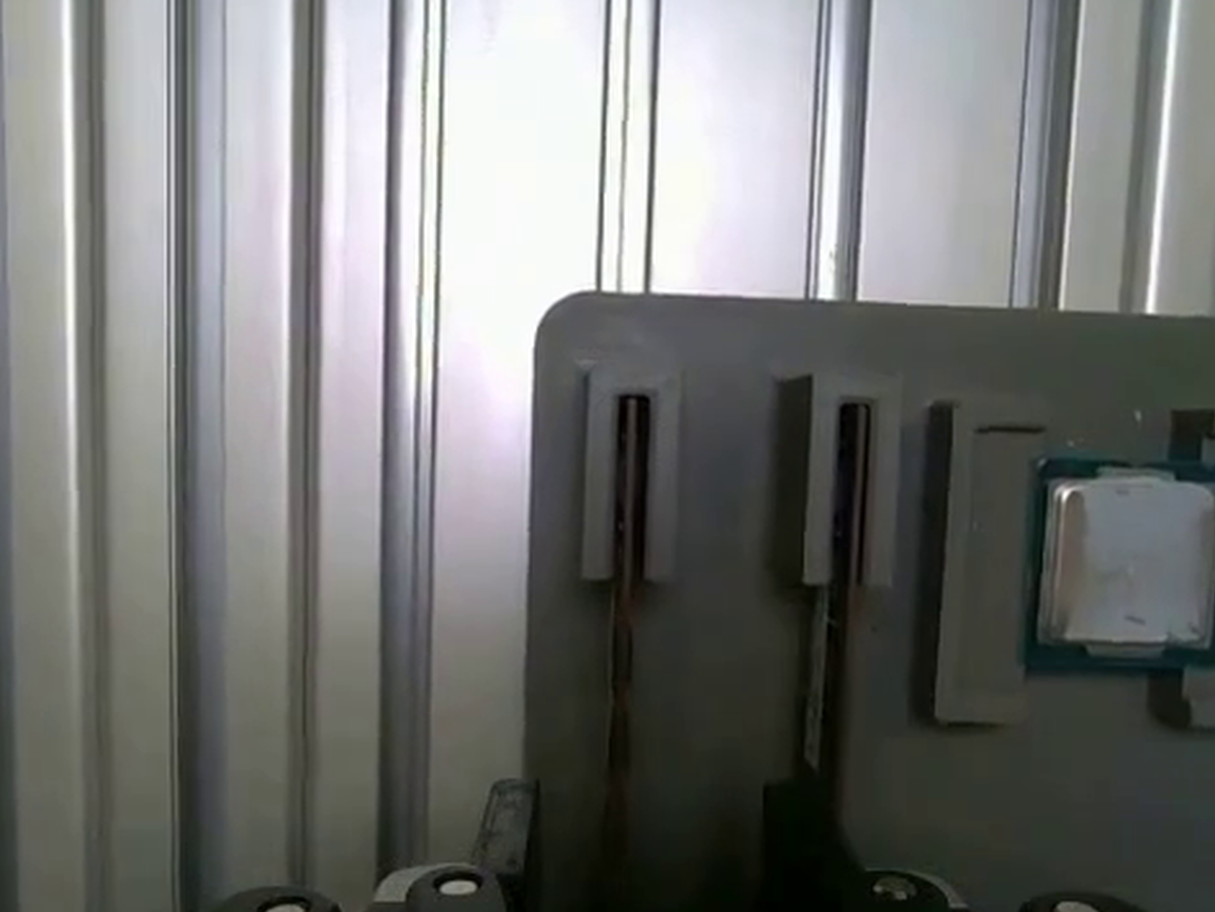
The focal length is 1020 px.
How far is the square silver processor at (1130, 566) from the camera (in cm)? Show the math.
True size ≈ 3.1 cm
Edge pixels: (1124, 649), (1138, 472)
Size in pixels = √((1138 - 1124)² + (649 - 472)²) = 178 px
Distance = focal length · true size / size in pixels = 1020 · 3.1 / 178 = 17.8 cm
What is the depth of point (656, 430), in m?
0.168
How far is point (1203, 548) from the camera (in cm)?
17.6
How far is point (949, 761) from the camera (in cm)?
18.9
